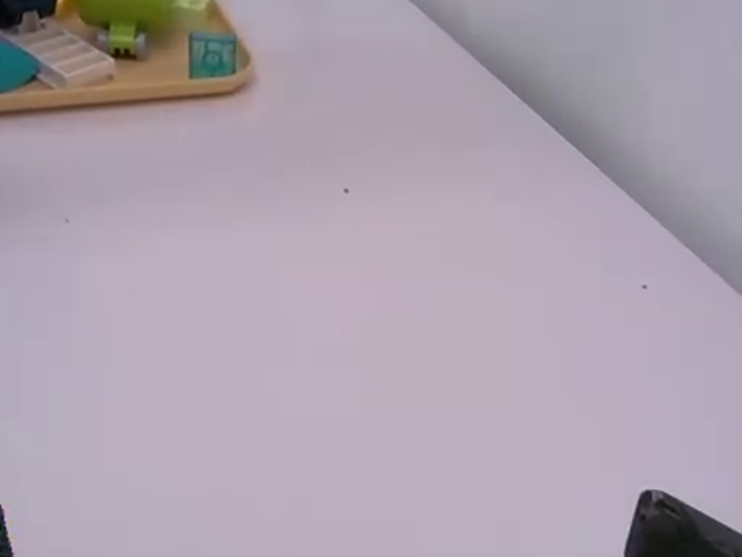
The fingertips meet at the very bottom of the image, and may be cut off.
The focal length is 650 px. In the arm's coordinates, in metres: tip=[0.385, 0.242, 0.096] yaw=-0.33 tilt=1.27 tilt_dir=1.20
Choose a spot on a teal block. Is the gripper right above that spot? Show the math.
Teal block: pixel (214, 53)
Where the gripper would land: below the image
Error right in the image ≈ -0.058 m
Error up in the image ≈ 0.395 m
Image right, in the arm's axes = (cos(yaw), sin(yaw)) = (cos(-0.33), sin(-0.33)) = (0.946, -0.324)
Image up, in the arm's axes = (-sin(yaw), cos(yaw)) = (0.324, 0.946)
Move = error right * image right + error up * image up = -0.058 * (0.946, -0.324) + 0.395 * (0.324, 0.946) = (0.073, 0.392) m
New position = tip + move = (0.385, 0.242) + (0.073, 0.392) = (0.458, 0.634) m
Distance to move = sqrt(0.073^2 + 0.392^2) = 0.399 m
Lined up (within 0.02 m)? 0.399 >= 0.02, so no
